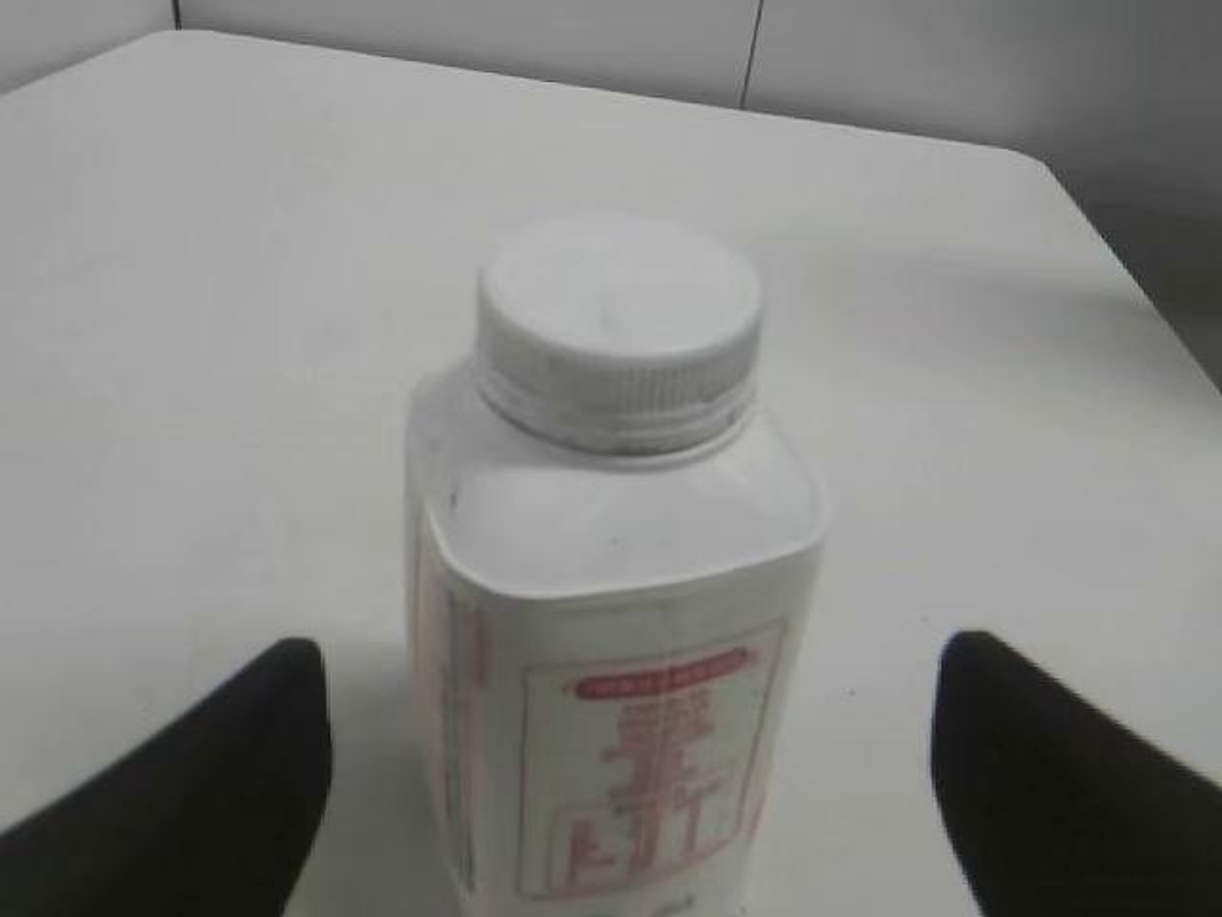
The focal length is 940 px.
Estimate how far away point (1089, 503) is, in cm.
30.8
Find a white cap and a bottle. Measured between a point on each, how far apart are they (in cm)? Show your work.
White cap: at (617, 344), depth ≈ 11.9 cm
Bottle: at (617, 524), depth ≈ 12.5 cm
Offset in the image plane ≈ 2.3 cm
Depth offset = 12.5 - 11.9 = 0.6 cm
Straight-line distance = √(offset in the image plane² + depth offset²) = √(2.3² + 0.6²) = 2.4 cm
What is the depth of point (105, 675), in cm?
21.4
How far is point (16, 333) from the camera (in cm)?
32.0
